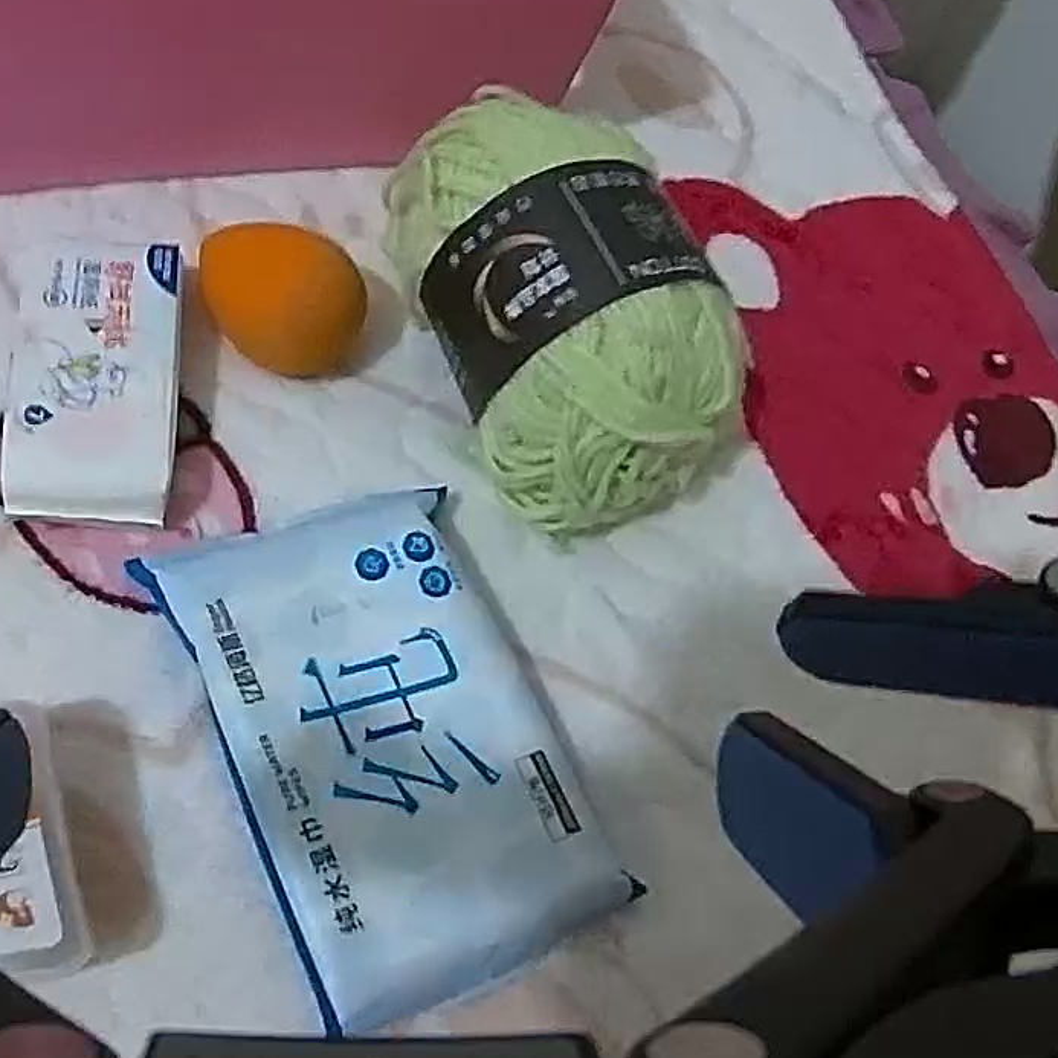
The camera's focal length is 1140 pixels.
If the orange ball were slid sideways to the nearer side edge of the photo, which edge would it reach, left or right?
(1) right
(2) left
(2) left
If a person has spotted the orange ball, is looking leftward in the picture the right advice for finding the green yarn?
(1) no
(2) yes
(1) no
